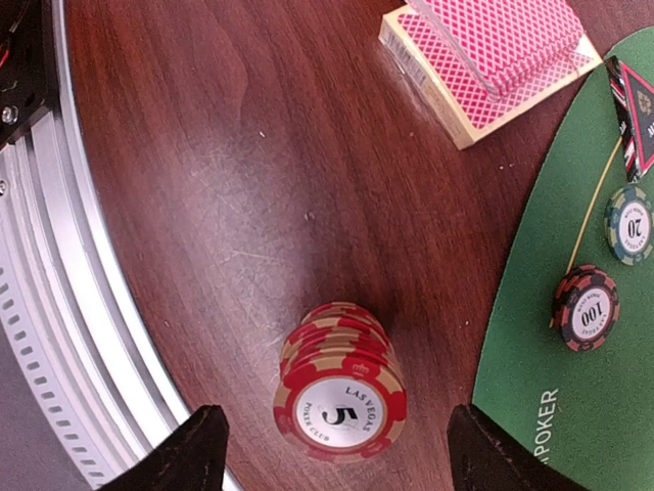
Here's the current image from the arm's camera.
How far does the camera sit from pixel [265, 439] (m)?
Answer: 0.160 m
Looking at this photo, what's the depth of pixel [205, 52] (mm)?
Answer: 144 mm
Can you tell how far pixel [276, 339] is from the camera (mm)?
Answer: 155 mm
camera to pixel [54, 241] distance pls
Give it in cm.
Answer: 15.5 cm
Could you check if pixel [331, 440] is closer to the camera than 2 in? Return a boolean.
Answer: False
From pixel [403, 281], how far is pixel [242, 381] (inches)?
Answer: 3.6 in
